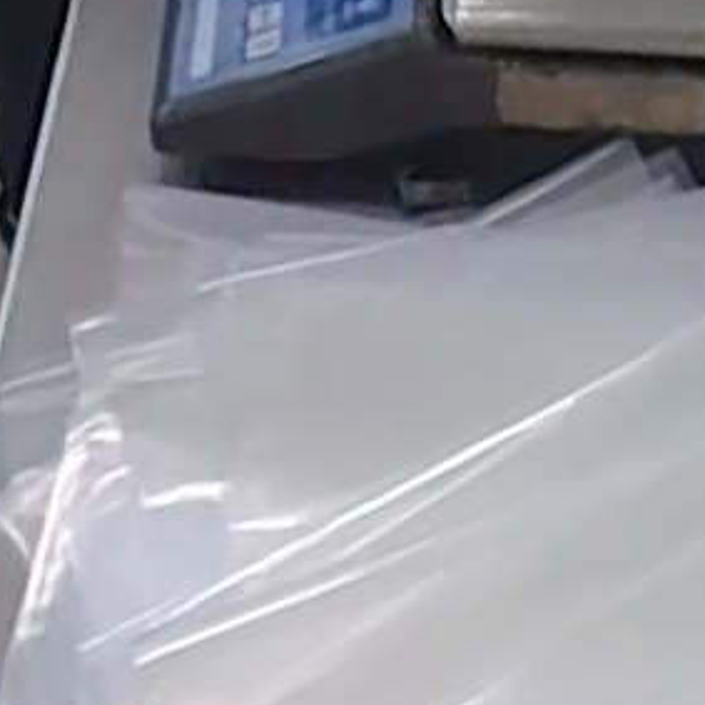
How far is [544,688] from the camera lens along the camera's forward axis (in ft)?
1.84

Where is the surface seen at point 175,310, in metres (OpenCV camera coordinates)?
(-0.064, -0.016, 0.640)

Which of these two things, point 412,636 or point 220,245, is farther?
point 220,245

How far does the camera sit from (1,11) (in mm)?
1543

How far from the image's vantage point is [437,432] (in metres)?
0.61

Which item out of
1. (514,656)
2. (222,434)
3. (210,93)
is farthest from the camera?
(210,93)

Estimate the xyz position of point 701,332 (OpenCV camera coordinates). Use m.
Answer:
(0.126, -0.007, 0.628)

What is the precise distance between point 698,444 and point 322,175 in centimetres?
19.9

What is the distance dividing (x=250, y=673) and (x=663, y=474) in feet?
0.51

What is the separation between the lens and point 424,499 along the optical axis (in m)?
0.59

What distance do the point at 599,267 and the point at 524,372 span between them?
5.4cm

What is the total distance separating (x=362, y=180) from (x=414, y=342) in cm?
11.3

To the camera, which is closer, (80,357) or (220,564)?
(220,564)

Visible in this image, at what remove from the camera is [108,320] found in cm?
65.0

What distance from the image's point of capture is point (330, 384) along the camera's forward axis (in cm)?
62.3

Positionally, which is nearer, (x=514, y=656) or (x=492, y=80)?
(x=514, y=656)

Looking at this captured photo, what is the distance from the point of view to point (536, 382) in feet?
2.02

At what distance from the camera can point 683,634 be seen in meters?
0.58

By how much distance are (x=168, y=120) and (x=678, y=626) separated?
0.28 metres

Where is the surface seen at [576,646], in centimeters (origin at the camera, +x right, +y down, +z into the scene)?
(7.2, 9.4, 56.9)

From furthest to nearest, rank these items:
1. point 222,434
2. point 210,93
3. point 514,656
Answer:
point 210,93 → point 222,434 → point 514,656

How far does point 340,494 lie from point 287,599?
0.153 ft

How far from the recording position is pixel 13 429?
0.65 m
